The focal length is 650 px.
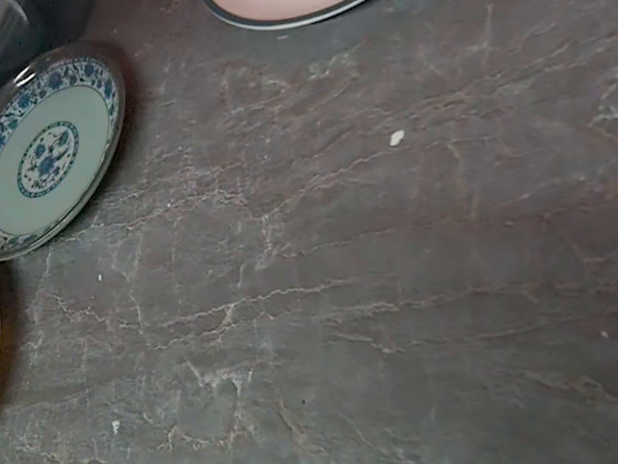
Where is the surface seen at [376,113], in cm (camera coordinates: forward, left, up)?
(31.5, -2.8, 5.2)

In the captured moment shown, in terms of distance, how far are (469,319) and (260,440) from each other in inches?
3.70

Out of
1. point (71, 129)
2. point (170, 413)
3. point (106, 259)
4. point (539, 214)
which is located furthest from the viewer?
point (71, 129)

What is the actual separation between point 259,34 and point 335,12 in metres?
0.060

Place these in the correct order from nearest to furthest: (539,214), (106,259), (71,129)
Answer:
(539,214)
(106,259)
(71,129)

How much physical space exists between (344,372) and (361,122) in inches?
4.40

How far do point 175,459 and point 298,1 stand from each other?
0.230 m

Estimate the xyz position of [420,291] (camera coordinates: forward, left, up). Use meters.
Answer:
(0.272, -0.041, -0.022)

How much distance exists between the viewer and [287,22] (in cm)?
33.8

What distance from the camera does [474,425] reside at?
245mm

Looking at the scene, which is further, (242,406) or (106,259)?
(106,259)

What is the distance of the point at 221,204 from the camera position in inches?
13.09

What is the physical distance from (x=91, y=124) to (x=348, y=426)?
0.246 m

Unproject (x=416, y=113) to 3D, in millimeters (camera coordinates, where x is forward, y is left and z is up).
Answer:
(307, -44, 50)

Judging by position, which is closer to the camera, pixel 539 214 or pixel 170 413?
pixel 539 214

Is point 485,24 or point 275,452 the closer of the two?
point 275,452

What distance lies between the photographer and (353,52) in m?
0.337

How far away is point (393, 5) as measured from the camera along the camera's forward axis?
0.339 m

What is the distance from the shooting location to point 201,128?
0.359 meters

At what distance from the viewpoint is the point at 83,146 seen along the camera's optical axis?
1.281 feet

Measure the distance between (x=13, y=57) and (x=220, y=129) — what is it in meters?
0.186

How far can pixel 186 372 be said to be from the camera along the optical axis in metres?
0.299

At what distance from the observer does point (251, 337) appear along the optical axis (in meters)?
0.294
